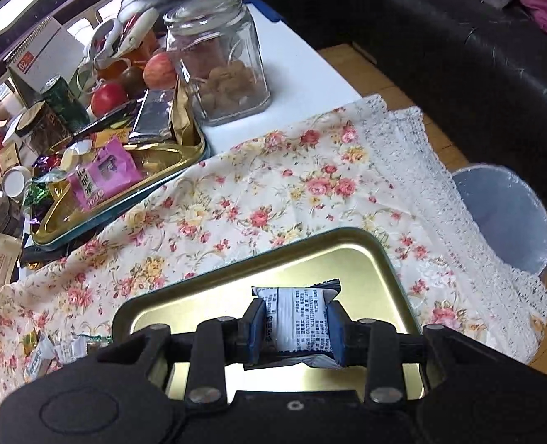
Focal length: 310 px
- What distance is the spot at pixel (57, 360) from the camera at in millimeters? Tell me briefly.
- I'd estimate 317 millimetres.
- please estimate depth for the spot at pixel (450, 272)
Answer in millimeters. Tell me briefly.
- Maybe 290 millimetres.
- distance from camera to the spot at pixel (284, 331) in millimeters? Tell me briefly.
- Depth: 126 millimetres.
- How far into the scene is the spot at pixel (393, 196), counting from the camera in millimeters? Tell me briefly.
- It's 348 millimetres away.
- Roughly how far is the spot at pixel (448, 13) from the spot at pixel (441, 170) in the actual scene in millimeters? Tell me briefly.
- I'd say 423 millimetres.
